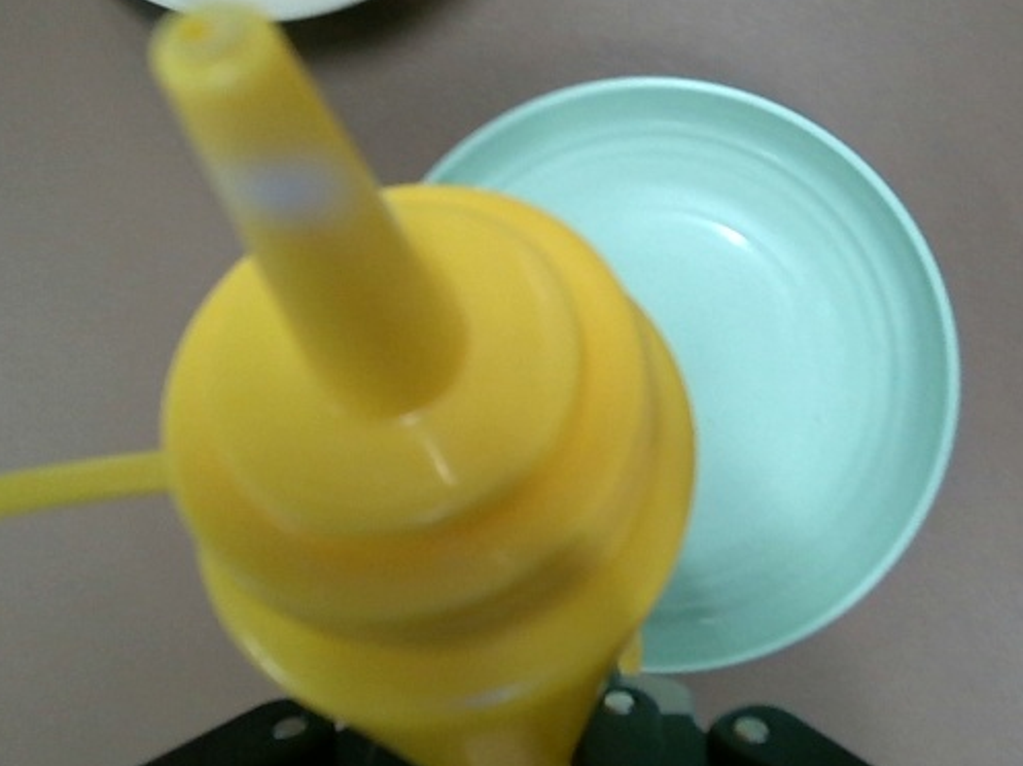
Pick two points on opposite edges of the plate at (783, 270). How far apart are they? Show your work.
Physical size ≈ 18.7 cm
Opposite edges: (617, 78), (853, 605)
Size in the image = √((853 - 617)² + (605 - 78)²) = 577 px
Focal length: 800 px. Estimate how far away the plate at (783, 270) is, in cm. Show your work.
Distance from the camera = focal length · physical size / size in the image = 800 · 18.7 / 577 = 25.9 cm
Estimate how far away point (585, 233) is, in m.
0.27
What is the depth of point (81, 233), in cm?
30.1
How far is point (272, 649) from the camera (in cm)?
7.5
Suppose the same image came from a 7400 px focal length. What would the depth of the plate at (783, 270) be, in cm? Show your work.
Distance from the camera = focal length · physical size / size in the image = 7400 · 18.7 / 577 = 239.8 cm
